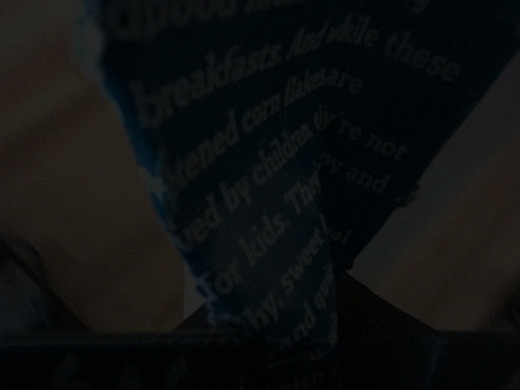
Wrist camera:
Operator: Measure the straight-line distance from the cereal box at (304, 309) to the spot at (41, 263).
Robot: 34.0 centimetres
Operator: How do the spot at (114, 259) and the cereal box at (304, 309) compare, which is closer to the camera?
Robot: the cereal box at (304, 309)
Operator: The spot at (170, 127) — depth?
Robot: 5.0 centimetres
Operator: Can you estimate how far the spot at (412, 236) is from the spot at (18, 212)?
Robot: 44.3 centimetres
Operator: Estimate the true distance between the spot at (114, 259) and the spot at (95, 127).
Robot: 13.3 centimetres
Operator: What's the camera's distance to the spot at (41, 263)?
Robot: 32.4 centimetres
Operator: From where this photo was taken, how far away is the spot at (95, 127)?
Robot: 34.6 centimetres
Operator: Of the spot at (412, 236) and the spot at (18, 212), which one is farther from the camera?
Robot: the spot at (412, 236)
